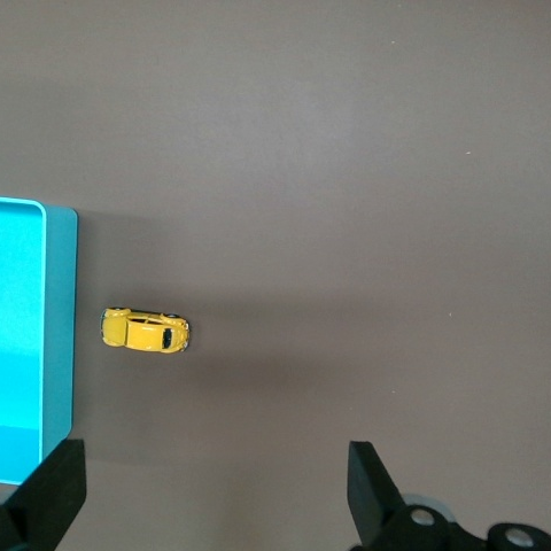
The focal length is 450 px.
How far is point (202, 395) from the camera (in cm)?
58.1
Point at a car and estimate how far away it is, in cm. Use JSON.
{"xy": [144, 331], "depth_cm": 53.6}
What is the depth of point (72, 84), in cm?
52.0
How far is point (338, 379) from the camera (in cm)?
57.0
